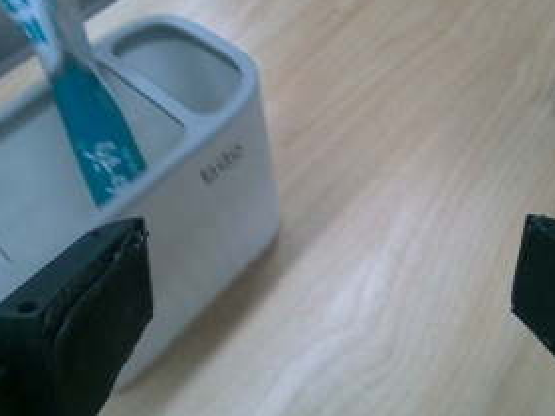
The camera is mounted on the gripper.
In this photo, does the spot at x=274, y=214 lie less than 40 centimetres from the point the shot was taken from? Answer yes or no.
yes
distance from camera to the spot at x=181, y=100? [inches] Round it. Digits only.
8
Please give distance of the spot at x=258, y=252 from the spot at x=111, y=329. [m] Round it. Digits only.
0.17
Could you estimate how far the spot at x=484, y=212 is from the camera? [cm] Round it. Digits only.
25
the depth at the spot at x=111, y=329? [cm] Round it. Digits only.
8
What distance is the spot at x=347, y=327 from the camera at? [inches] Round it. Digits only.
9
